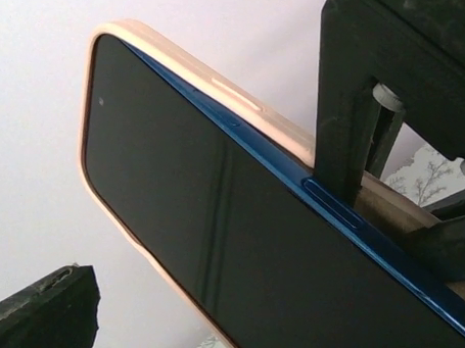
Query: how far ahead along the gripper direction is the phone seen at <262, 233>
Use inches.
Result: 0.9
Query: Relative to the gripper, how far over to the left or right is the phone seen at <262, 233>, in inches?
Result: left 0.4
